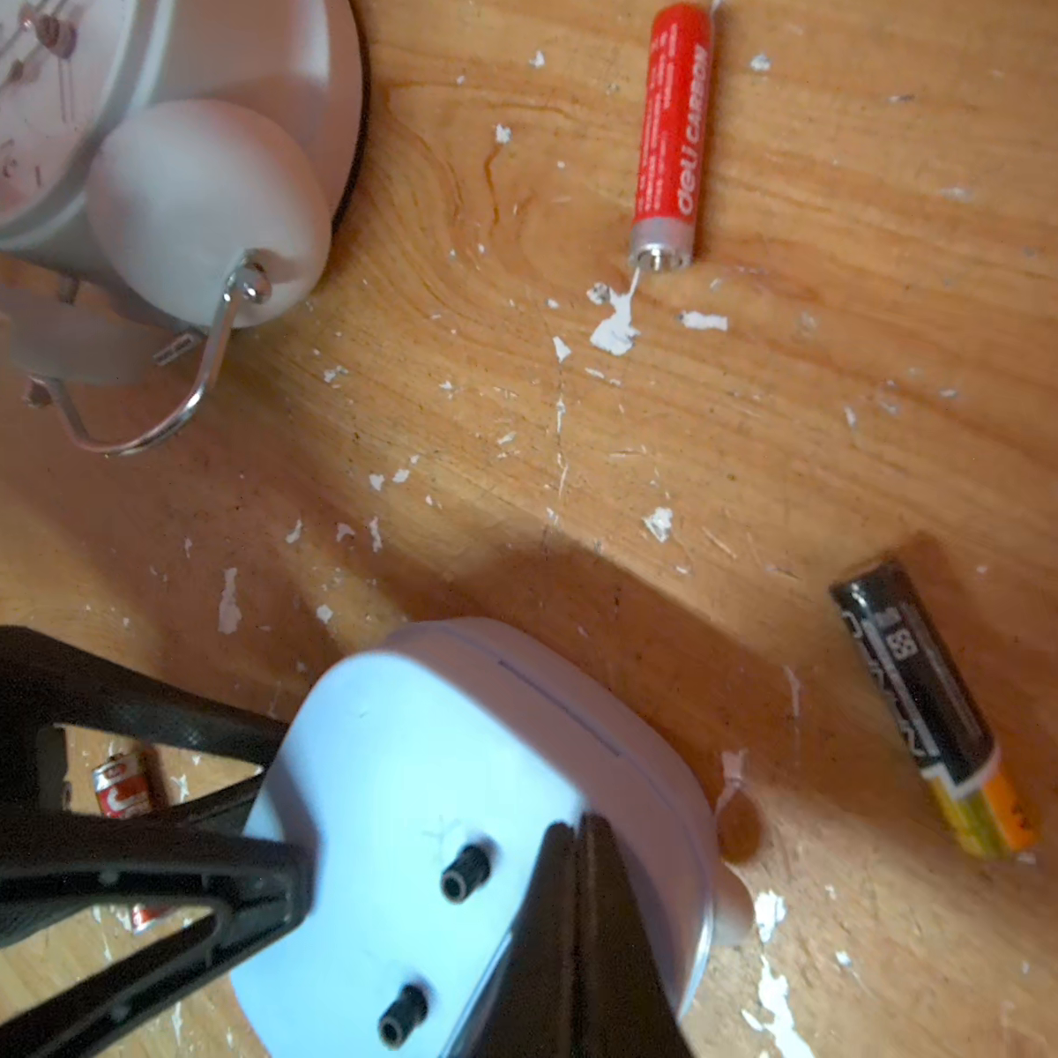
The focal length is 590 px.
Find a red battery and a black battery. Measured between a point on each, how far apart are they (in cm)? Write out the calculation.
Red battery: pixel (666, 138), depth ≈ 12.2 cm
Black battery: pixel (935, 707), depth ≈ 10.3 cm
Offset in the image plane ≈ 11.2 cm
Depth offset = 12.2 − 10.3 = 1.9 cm
Straight-line distance = √(offset in the image plane² + depth offset²) = √(11.2² + 1.9²) = 11.4 cm
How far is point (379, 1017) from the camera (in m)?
0.109
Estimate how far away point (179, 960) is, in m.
0.107
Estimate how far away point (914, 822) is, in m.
0.115
